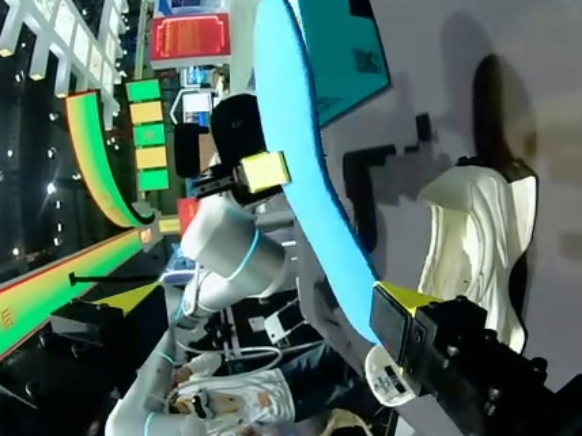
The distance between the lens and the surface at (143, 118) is 694.7 cm.
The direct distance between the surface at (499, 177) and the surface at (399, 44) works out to 27.6 cm.
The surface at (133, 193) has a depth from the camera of 737.0 cm.
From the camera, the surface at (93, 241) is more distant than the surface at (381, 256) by 660.9 cm.
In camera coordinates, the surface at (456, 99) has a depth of 29.1 cm.
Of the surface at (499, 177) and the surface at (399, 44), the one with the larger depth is the surface at (399, 44).
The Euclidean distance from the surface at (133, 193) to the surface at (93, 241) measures 201.6 cm.
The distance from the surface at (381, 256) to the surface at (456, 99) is 31.0 cm.
